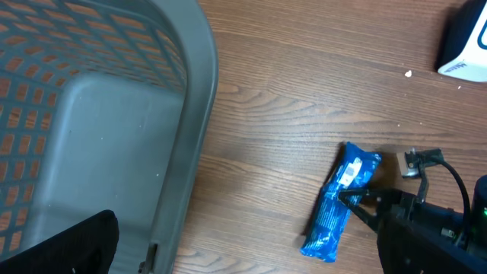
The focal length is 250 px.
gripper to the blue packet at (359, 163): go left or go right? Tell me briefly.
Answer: From what I can see, right.
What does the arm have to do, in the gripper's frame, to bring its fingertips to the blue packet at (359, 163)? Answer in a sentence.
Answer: It's 18.0 centimetres to the right, 13.3 centimetres down and 25.8 centimetres forward.
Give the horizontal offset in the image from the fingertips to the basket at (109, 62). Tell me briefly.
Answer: From here, 18.1 centimetres to the left.
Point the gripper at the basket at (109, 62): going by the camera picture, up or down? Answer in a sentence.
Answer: Move the hand up.
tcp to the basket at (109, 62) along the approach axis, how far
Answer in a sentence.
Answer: The basket at (109, 62) is 26.9 centimetres ahead.
